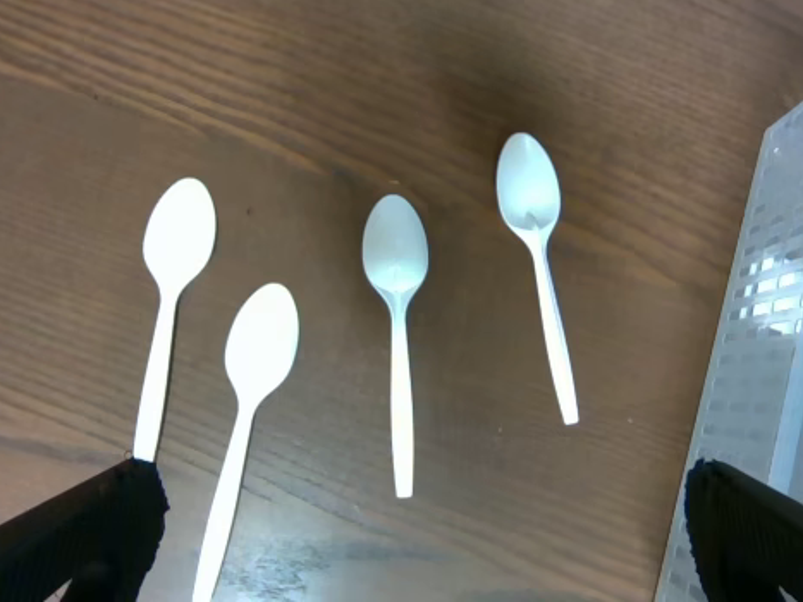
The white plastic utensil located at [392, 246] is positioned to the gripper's left.
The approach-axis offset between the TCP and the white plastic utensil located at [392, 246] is 22.6 cm.
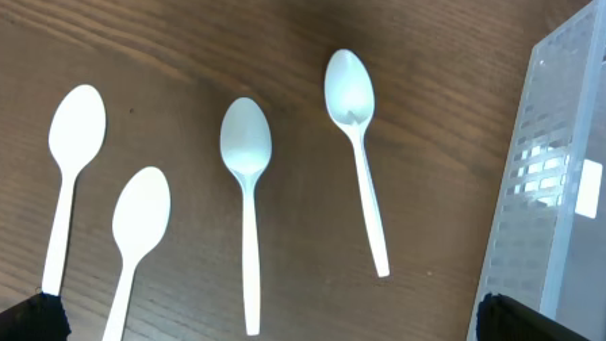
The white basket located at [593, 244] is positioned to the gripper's right.
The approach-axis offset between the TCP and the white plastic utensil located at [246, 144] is 22.2 cm.
